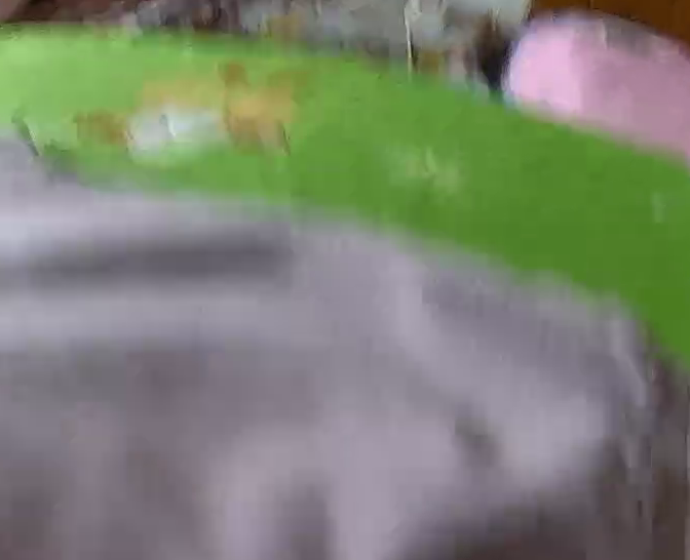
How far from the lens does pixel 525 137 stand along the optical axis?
411mm

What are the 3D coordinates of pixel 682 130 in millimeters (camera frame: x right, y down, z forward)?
(439, -222, 751)

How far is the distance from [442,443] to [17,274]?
18.5 cm

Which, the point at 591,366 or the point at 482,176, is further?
the point at 482,176

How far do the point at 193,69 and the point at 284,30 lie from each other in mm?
811

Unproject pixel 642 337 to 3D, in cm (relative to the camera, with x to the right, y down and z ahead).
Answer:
(11.2, 1.8, 22.2)

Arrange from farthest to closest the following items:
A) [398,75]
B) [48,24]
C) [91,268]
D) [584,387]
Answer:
[48,24], [398,75], [91,268], [584,387]

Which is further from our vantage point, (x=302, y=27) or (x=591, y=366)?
(x=302, y=27)

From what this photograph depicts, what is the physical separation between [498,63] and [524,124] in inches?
35.96

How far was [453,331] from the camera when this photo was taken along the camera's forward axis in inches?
8.49

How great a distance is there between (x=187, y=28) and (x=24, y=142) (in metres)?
0.935

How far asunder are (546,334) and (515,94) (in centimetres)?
88.6

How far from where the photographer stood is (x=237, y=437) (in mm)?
190

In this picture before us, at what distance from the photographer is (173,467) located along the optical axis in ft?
0.593

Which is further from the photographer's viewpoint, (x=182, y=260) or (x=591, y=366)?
(x=182, y=260)

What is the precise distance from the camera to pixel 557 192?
14.10 inches

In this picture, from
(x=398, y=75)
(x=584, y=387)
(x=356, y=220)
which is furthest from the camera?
(x=398, y=75)

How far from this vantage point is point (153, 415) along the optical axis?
0.195 metres

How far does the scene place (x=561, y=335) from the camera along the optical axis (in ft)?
0.720

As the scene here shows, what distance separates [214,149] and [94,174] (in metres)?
0.067

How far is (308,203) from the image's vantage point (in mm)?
311

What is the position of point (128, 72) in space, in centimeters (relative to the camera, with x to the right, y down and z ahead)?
(-15.5, -15.9, 43.3)

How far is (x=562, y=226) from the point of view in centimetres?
32.8
